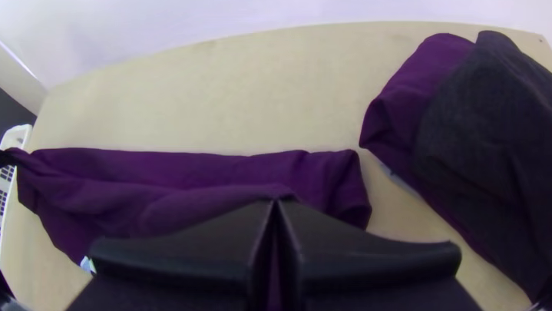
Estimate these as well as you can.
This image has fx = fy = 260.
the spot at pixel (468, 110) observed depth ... 6.1in
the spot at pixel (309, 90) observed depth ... 12.4in
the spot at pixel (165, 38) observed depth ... 21.4in
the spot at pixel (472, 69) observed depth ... 6.1in
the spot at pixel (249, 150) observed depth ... 11.9in
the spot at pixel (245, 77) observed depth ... 13.8in
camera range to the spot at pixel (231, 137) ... 12.4in
